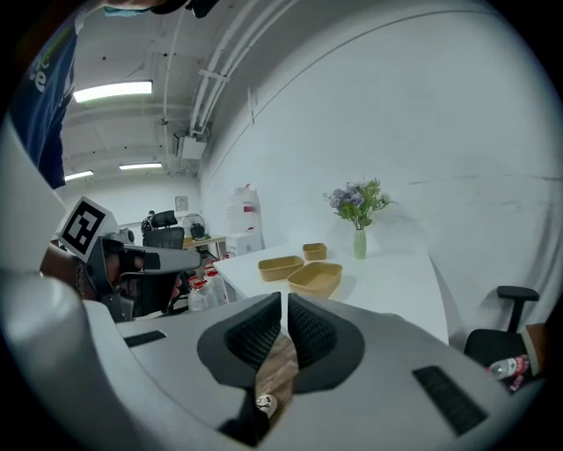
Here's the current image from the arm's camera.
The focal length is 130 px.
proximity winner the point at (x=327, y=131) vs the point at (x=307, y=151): The point at (x=327, y=131).
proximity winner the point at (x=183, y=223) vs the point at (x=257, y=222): The point at (x=257, y=222).
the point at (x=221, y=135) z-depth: 226 cm.
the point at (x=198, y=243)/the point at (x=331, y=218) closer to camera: The point at (x=331, y=218).
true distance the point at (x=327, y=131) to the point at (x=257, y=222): 107 cm.
